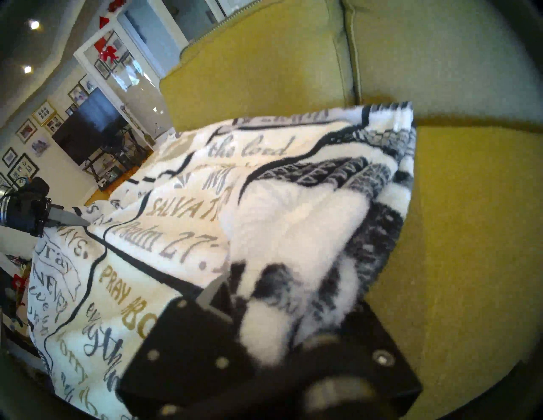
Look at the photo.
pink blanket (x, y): Not in the image
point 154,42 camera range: 241.0 centimetres
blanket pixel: 187,204
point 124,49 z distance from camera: 235.2 centimetres
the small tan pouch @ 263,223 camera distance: No small tan pouch in this image
